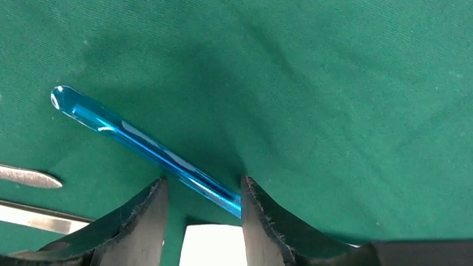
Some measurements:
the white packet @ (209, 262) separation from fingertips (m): 0.052
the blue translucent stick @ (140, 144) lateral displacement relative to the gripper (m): left by 0.027
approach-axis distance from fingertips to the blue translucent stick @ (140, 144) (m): 0.007
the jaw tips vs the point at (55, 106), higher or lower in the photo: lower
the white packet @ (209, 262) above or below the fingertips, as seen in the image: below
